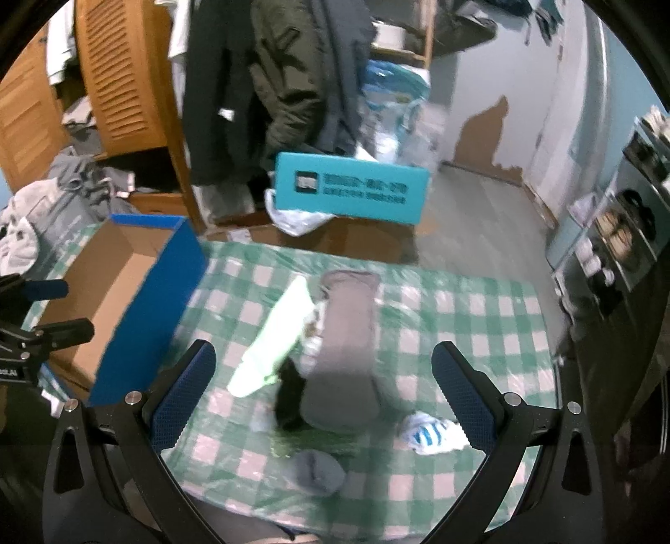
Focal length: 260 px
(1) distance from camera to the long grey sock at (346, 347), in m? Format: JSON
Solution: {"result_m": 0.272}
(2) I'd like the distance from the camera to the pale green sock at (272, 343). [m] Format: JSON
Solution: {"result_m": 0.335}
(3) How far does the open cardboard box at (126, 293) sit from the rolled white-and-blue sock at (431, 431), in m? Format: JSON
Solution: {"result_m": 0.542}
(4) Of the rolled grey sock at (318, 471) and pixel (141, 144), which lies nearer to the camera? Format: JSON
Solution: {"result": "rolled grey sock at (318, 471)"}
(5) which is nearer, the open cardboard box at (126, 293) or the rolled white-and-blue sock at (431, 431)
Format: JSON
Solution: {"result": "rolled white-and-blue sock"}
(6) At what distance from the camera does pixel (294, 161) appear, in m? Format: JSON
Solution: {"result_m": 0.536}
